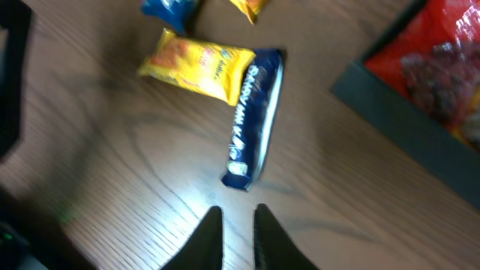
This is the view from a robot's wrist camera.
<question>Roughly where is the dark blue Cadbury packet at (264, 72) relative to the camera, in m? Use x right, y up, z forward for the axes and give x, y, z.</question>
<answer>(0.027, 0.062, 0.244)</answer>
